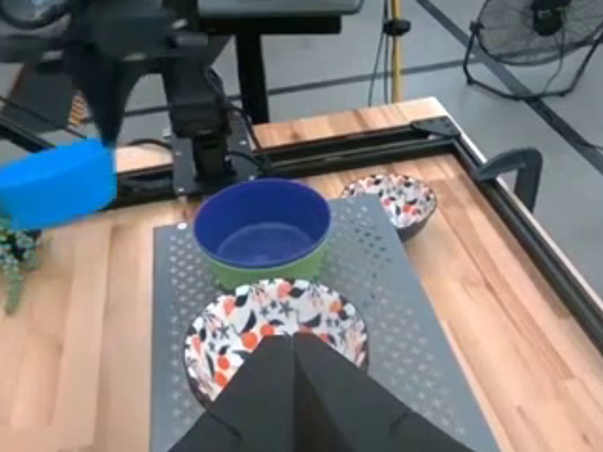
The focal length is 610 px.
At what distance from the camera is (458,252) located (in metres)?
0.791

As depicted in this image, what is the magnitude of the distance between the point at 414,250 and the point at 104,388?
41.6 cm

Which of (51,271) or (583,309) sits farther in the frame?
(51,271)

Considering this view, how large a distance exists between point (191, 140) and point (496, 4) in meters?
2.277

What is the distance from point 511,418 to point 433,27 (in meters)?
3.351

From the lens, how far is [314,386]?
83 millimetres

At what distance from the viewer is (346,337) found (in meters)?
0.413

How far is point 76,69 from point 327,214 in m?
0.245

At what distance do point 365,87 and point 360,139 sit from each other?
2141mm

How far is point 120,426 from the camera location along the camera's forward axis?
1.982ft

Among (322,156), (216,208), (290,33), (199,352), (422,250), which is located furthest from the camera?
(290,33)

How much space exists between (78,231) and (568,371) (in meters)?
0.656

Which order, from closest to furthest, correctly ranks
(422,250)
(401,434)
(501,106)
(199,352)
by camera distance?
(401,434)
(199,352)
(422,250)
(501,106)

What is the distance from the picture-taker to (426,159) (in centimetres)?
97.0

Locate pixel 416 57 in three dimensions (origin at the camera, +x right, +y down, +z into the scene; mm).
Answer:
(590, -876, 3334)

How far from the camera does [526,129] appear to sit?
2.685 metres

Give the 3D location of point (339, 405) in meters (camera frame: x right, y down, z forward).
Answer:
(0.005, 0.023, 0.077)

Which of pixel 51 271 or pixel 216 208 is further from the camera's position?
pixel 51 271

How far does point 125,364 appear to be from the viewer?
26.40 inches

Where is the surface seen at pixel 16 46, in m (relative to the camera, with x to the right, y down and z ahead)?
(-0.220, -0.139, 0.457)

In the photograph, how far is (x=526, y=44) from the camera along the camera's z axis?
2838mm

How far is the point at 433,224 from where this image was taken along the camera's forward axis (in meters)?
0.839

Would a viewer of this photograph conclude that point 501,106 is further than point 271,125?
Yes
